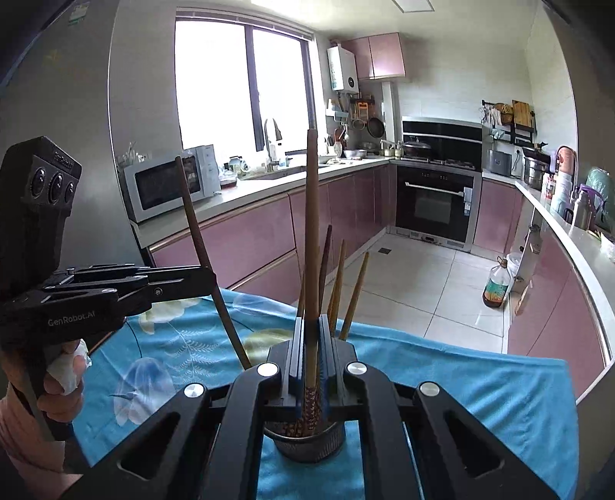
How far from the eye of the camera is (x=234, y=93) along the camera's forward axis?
135.4 cm

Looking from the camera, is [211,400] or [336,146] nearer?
[211,400]

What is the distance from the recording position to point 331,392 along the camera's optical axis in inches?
2.81

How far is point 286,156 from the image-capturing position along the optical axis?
6.053 ft

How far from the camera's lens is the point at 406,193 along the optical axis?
2.063 meters

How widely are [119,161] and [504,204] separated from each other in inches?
103.90

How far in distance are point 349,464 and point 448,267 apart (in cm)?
192.9

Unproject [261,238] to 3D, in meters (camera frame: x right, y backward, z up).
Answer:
(-0.219, -1.085, 0.131)

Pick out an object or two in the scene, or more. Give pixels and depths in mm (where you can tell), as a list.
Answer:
- dark brown chopstick (196, 230)
- lighter chopstick (311, 230)
- oil bottle (497, 287): 1184 mm
- black mesh holder (307, 442)
- tiled floor (423, 289): 1548 mm

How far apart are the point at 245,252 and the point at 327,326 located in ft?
3.188

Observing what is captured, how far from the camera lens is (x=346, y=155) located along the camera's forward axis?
2074 millimetres

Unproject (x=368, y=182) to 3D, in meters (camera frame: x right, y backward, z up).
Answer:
(0.479, -1.790, 0.676)

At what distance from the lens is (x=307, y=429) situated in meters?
0.147

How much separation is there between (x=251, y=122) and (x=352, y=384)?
76.96 inches

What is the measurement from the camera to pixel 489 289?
4.085ft

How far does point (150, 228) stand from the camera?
2.362ft

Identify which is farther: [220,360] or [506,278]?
[506,278]

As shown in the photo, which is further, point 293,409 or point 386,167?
point 386,167
